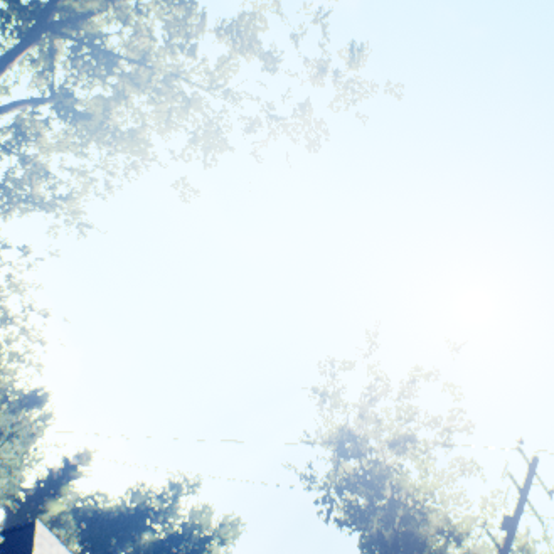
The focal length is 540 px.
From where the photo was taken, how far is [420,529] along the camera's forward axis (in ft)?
69.3

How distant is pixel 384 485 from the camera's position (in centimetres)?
2608

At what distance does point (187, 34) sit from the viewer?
59.2 feet

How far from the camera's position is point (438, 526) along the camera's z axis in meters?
23.0

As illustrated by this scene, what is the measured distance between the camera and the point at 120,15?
1942cm

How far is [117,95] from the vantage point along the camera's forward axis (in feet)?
67.4

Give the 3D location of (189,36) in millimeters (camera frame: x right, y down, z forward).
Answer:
(-2909, -8343, 18125)

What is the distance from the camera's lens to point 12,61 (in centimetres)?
1763

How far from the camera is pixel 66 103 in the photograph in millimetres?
22370

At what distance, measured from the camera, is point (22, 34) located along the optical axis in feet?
72.9
